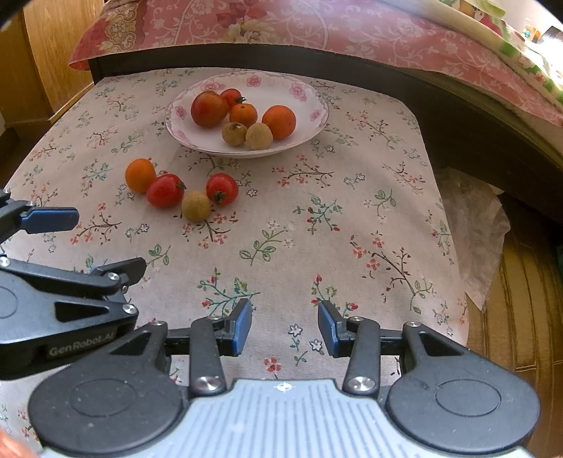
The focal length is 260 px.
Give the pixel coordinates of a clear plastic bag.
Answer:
[472,226]

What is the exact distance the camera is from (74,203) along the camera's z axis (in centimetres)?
21.6

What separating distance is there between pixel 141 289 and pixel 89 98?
1.325 ft

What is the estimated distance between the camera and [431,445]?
3.4 cm

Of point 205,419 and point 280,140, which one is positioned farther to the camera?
point 280,140

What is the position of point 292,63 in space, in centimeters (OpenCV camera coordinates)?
(1.3, -28.6, 34.4)

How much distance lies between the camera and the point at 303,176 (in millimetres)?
252

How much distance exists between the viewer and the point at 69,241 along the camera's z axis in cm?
19.5

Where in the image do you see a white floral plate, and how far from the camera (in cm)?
(317, 106), 27.5 cm

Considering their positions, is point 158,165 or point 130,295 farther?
point 158,165

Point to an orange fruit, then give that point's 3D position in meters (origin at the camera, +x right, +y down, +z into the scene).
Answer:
[140, 175], at (-0.133, -0.064, 0.210)

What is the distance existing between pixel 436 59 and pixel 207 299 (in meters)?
0.454

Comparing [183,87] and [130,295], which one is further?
[183,87]

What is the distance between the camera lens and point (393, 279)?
0.660 ft

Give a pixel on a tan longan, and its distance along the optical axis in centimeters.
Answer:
[196,206], 20.6 centimeters

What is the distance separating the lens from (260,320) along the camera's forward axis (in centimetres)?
18.3

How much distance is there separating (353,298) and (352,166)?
143mm

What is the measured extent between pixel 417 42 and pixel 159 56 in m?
0.431

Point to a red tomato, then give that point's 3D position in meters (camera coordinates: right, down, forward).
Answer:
(164, 190), at (-0.103, -0.047, 0.208)

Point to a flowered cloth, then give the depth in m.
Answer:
(352,218), 0.228 m

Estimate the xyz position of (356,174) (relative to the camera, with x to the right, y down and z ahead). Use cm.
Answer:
(7.5, -7.2, 25.8)

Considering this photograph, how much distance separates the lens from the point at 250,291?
194 mm

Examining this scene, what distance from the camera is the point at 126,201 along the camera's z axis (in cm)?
22.4
